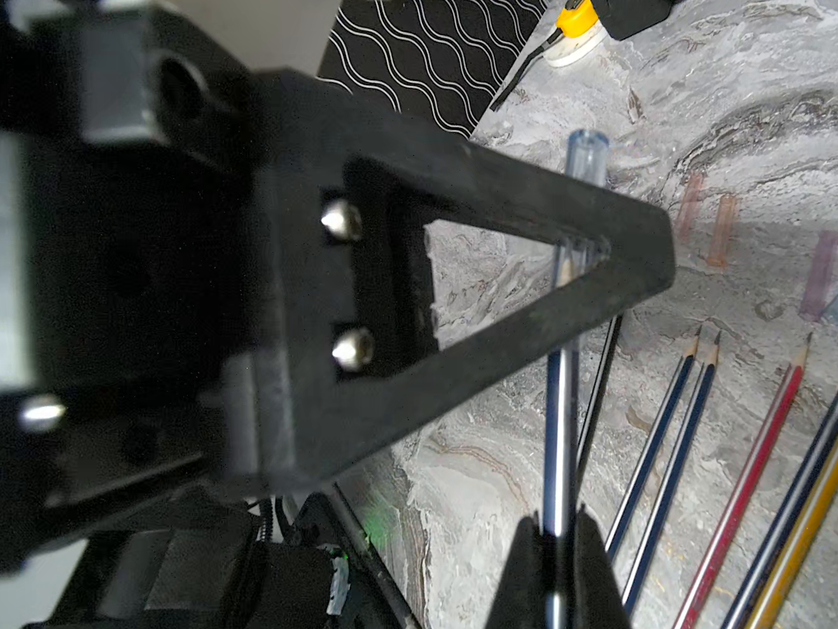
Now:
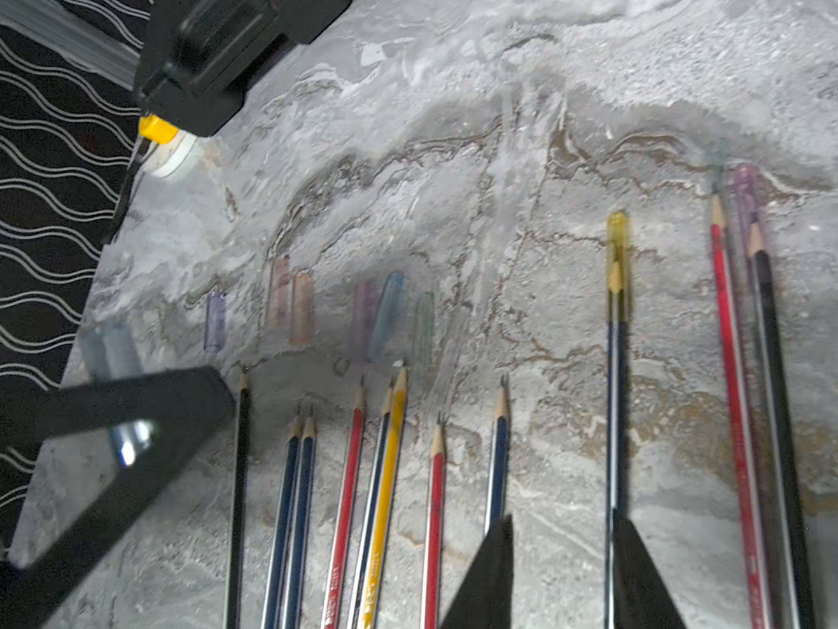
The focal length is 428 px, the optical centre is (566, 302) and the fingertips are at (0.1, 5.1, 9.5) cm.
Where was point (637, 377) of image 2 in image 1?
out of view
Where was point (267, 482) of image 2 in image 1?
[637, 381]
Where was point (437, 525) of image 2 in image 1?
out of view
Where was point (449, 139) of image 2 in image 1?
out of view
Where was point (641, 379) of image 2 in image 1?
out of view
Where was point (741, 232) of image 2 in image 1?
out of view
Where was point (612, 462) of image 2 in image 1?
out of view
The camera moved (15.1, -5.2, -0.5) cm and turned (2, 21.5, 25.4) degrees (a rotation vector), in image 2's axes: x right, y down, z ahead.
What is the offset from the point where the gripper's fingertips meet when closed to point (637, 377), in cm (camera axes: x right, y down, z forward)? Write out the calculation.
Match in image 1: out of view, so can't triangulate
Depth by eye ≈ 17.5 cm
Right of the camera ≈ 2.9 cm
Down from the camera ≈ 2.8 cm
Offset = (right, down, depth) - fingertips = (2.9, 2.8, 17.5) - (0.1, 5.1, 9.5) = (2.8, -2.3, 8.0) cm
Between the fingers? no
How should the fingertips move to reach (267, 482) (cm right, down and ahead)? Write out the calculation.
Match in image 1: (637, 381)
Lens distortion: small
Without the rotation = (637, 381) rotated by (-2, -21.5, -25.4) degrees = (510, 393)
Parallax in x = 510 - 267 = 243 px
Pixels from centre = 510 - 566 = -56 px
Depth = (focal length × move right - pixels from centre × move ahead) / parallax = (428 × 15.1 - (-56) × (-0.5)) / 243 = (6462.8 - 28) / 243 = 6434.8 / 243 = 26.5 cm
Right of the camera ≈ -18.5 cm
Down from the camera ≈ 10.4 cm
Offset = (right, down, depth) - fingertips = (-18.5, 10.4, 26.5) - (0.1, 5.1, 9.5) = (-18.6, 5.3, 17.0) cm
Between the fingers? no
